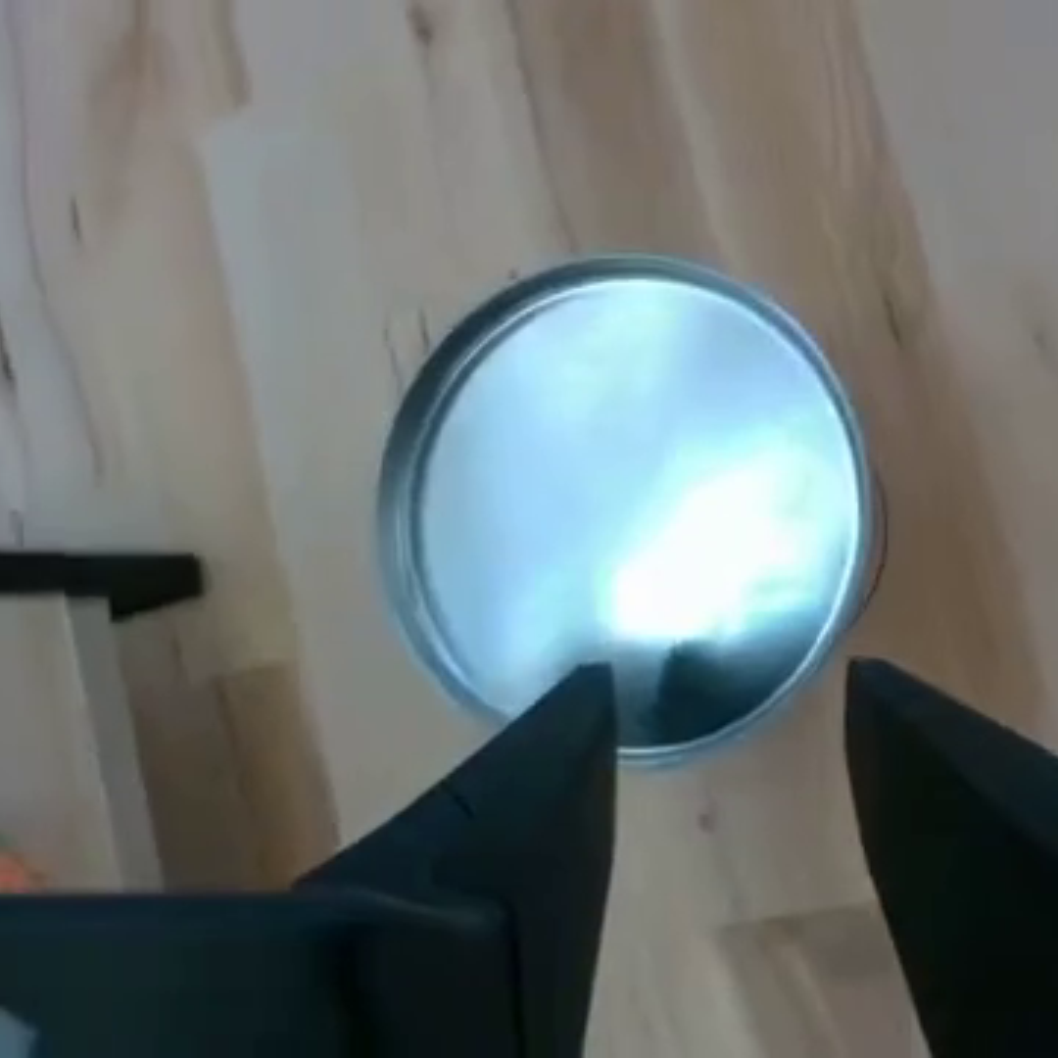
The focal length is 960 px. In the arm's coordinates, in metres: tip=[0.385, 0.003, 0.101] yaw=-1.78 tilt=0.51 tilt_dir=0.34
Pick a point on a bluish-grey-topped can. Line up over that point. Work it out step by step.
Bluish-grey-topped can: pixel (633, 518)
Where the gripper would land: (736, 700)
Error right in the image ≈ -0.013 m
Error up in the image ≈ 0.023 m
Image right, in the arm's axes = (cos(yaw), sin(yaw)) = (cos(-1.78), sin(-1.78)) = (-0.208, -0.978)
Image up, in the arm's axes = (-sin(yaw), cos(yaw)) = (0.978, -0.208)
Move = error right · image right + error up · image up = -0.013 · (-0.208, -0.978) + 0.023 · (0.978, -0.208) = (0.025, 0.008) m
Target = tip + move = (0.385, 0.003) + (0.025, 0.008) = (0.410, 0.011) m
Length of the move = √(0.025² + 0.008²) = 0.026 m
Lined up to begin with (within 0.02 m)? 0.026 ≥ 0.02, so no
